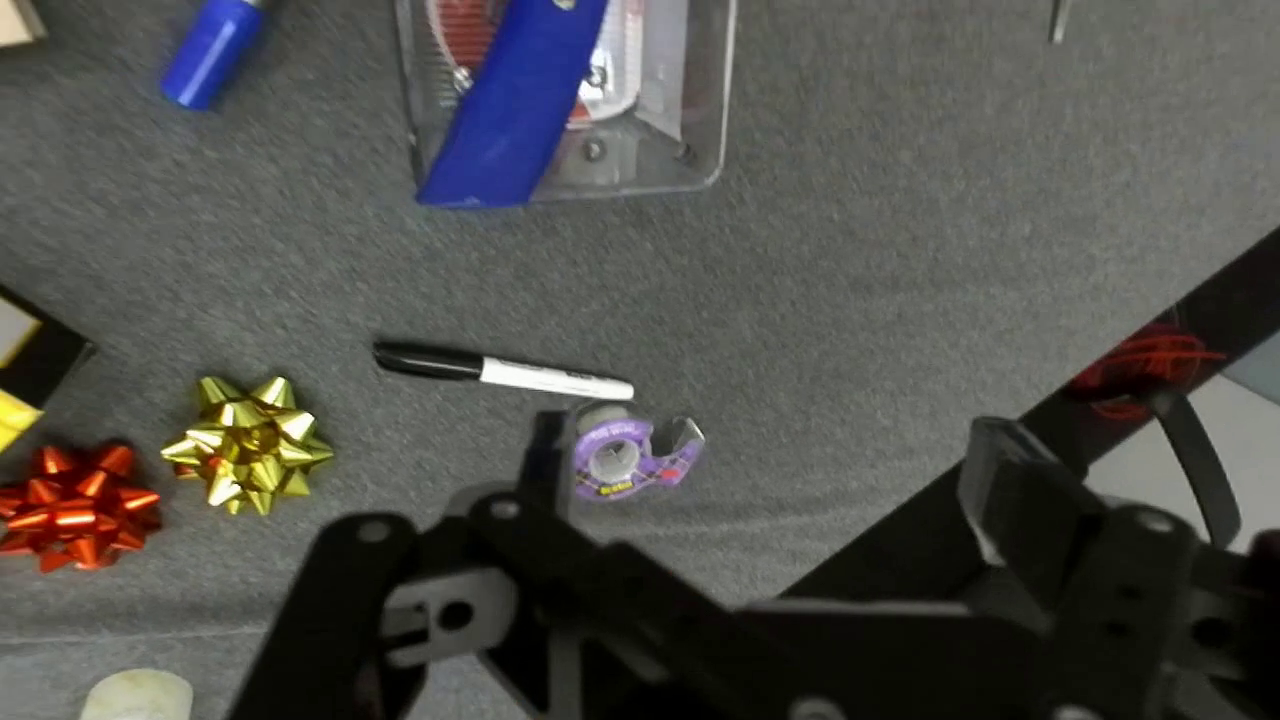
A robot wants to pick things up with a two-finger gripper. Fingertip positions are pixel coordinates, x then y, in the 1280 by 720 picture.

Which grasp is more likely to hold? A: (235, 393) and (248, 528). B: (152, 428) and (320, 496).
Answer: B

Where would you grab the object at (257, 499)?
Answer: [[143, 435], [349, 454]]

